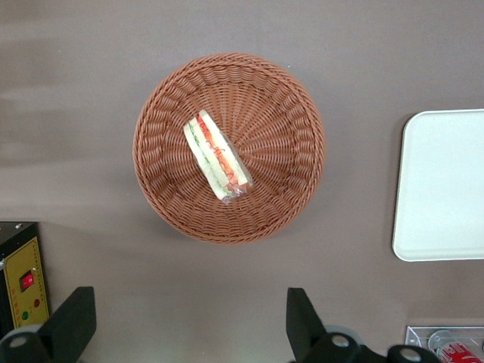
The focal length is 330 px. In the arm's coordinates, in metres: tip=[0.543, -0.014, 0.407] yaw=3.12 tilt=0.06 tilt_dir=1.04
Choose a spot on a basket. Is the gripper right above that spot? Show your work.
Basket: pixel (283, 117)
Spot straight below the gripper: (213, 180)
Gap right in the picture ≈ 0.109 m
Gap up in the picture ≈ 0.082 m
Picture right, in the arm's axes = (cos(yaw), sin(yaw)) = (cos(3.12), sin(3.12)) = (-1.000, 0.022)
Picture up, in the arm's axes = (-sin(yaw), cos(yaw)) = (-0.022, -1.000)
Move = gap right × picture right + gap up × picture up = 0.109 × (-1.000, 0.022) + 0.082 × (-0.022, -1.000) = (-0.111, -0.080) m
Target = tip + move = (0.543, -0.014) + (-0.111, -0.080) = (0.432, -0.094) m
Length of the move = √((-0.111)² + (-0.080)²) = 0.137 m
Lined up (within 0.02 m)? 0.137 ≥ 0.02, so no
